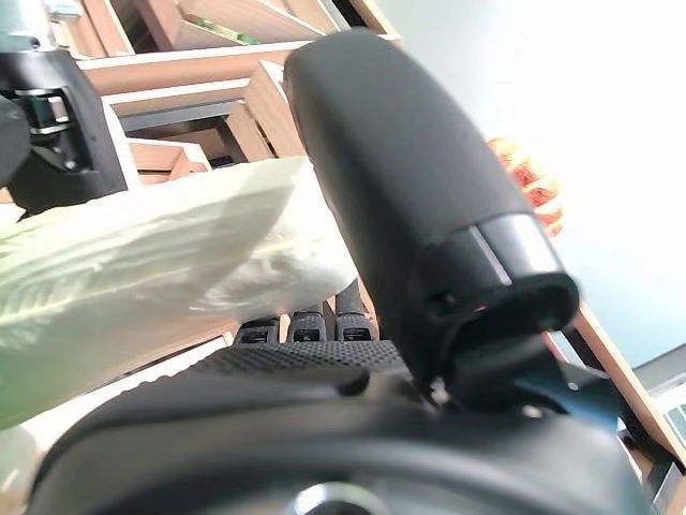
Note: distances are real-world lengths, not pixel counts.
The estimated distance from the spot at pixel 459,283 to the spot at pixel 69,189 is 24.4 centimetres.
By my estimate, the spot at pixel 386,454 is 4.7 centimetres from the camera.
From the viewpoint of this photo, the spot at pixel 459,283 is 5.4 centimetres away.
